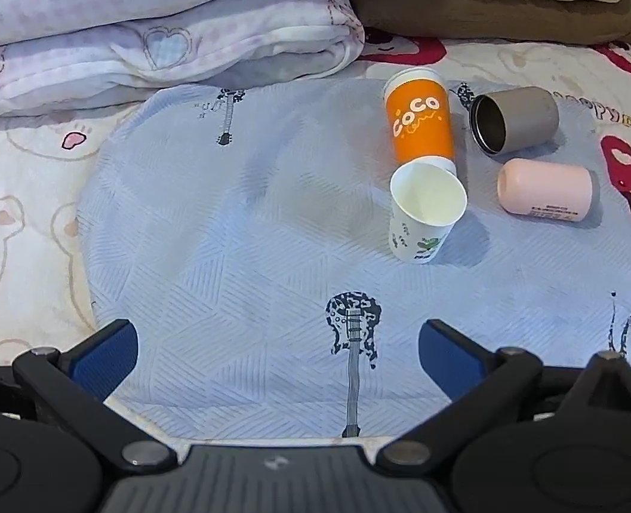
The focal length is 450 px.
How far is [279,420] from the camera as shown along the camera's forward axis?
1.156 feet

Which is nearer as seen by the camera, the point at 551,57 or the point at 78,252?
the point at 78,252

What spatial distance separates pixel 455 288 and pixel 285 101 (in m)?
0.32

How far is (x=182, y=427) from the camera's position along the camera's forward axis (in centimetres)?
34.7

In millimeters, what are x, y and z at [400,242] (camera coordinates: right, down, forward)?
(78, -13, 404)

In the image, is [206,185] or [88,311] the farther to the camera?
[206,185]

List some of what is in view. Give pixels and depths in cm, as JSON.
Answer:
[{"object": "pale blue guitar-print cloth", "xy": [245, 234], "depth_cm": 43.9}]

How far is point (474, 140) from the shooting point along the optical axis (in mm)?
521

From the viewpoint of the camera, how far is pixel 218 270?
414 mm

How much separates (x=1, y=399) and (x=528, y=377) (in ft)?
0.39

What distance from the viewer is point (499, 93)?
465 mm

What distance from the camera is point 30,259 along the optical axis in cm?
43.5

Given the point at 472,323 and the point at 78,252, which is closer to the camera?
the point at 472,323

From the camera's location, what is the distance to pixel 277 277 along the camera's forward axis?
415 millimetres

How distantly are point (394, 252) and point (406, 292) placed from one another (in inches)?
1.68

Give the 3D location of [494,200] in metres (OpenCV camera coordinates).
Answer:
(0.202, -0.059, 0.468)

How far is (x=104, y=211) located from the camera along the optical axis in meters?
0.45

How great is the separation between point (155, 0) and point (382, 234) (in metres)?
0.40
